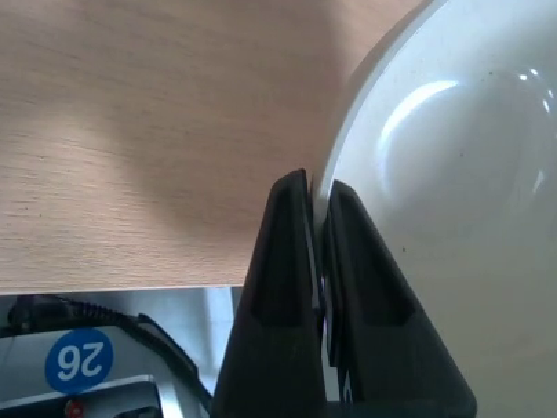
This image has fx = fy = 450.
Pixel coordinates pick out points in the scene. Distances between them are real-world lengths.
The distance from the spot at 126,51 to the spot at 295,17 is 0.080 m.
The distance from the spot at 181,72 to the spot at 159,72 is 0.009 m.
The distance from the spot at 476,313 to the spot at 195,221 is 0.109 m.
